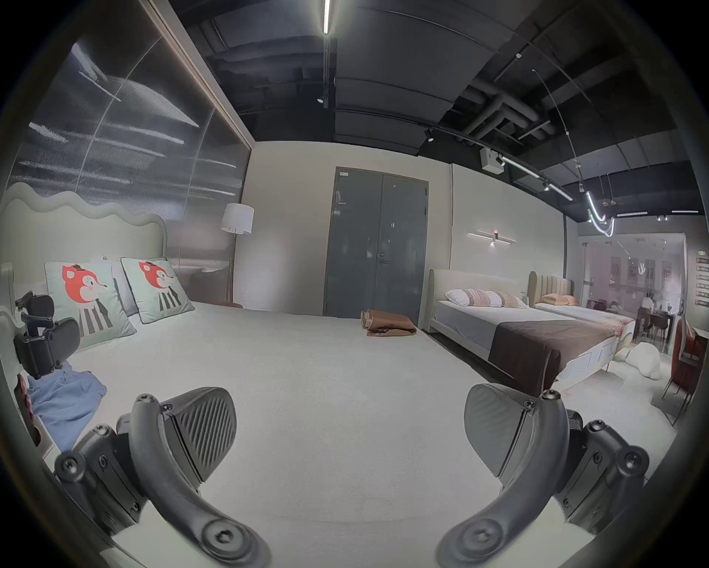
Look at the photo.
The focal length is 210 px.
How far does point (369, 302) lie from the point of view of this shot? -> Estimated at 3.050 meters.
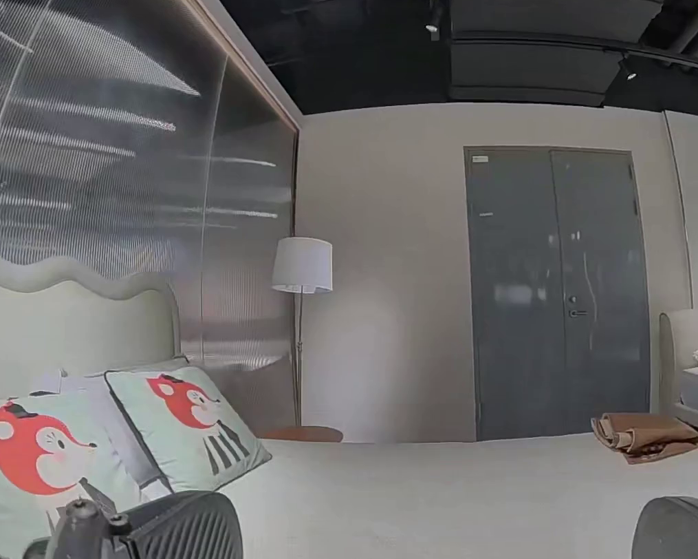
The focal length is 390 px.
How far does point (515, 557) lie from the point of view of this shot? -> Estimated at 0.505 meters.
